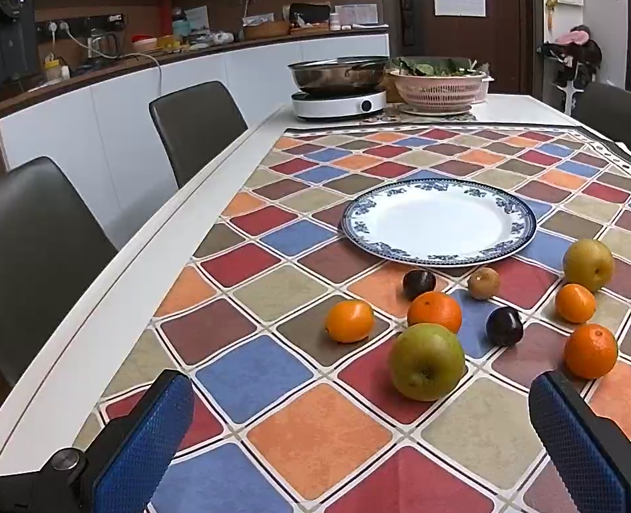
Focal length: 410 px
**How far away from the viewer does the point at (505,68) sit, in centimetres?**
220.7 cm

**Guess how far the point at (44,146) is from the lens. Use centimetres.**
85.9 cm

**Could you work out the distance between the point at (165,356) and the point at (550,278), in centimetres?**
34.4 cm

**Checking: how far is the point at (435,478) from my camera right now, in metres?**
0.195 m

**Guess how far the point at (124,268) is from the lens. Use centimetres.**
45.2 cm

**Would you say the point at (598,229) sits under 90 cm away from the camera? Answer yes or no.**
Yes

